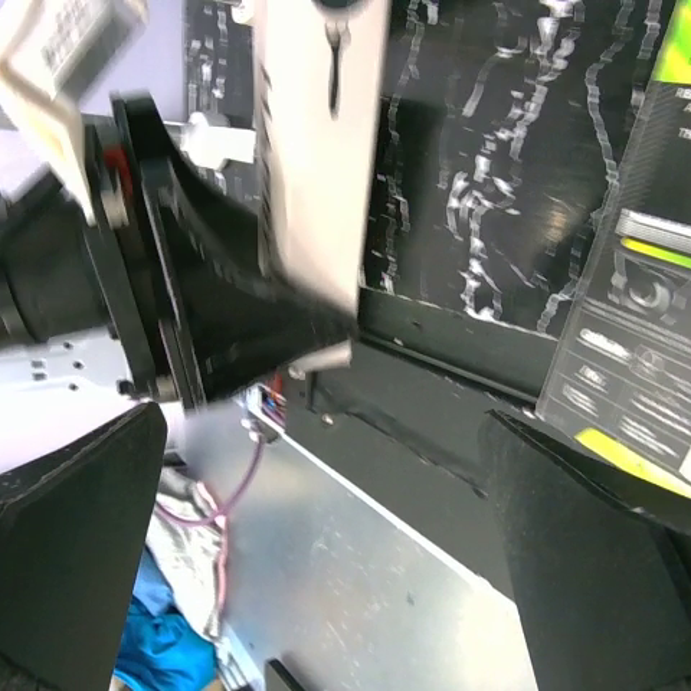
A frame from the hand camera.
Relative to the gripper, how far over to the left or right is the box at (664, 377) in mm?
125 millimetres to the right.

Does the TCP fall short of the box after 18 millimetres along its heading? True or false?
True.

